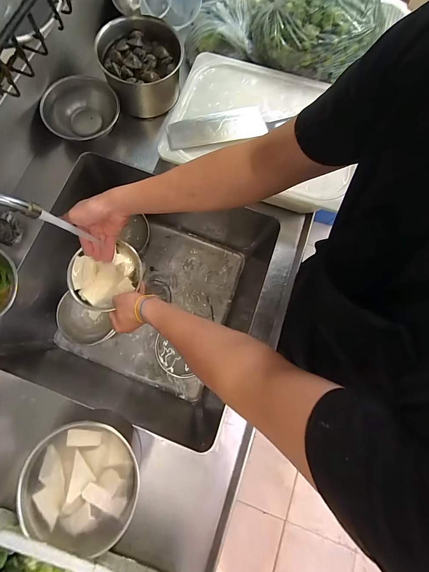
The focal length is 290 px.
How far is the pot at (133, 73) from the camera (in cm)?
70.3
